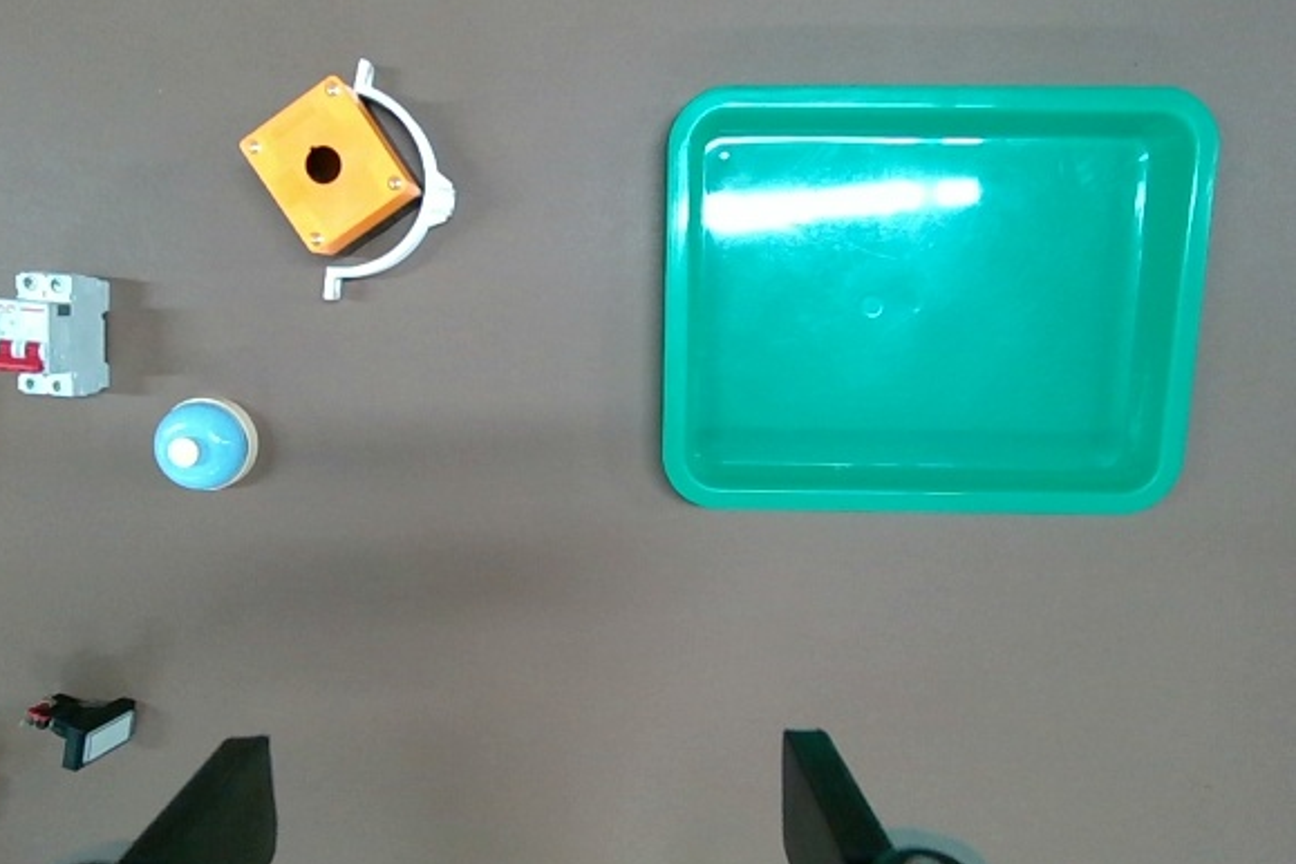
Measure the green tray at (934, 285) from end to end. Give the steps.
Physical size ≈ 33.1 cm
Edge pixels: (665, 295), (1200, 301)
Size in pixels = sqrt((1200 - 665)^2 + (301 - 295)^2) = 535 px
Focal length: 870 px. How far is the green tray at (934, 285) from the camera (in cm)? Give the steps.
Depth = focal length * physical size / size in pixels = 870 * 33.1 / 535 = 53.8 cm
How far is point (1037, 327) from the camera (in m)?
0.56
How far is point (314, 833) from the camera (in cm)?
64.1
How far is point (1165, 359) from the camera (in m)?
0.54
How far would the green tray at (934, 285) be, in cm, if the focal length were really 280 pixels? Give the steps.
Depth = focal length * physical size / size in pixels = 280 * 33.1 / 535 = 17.3 cm
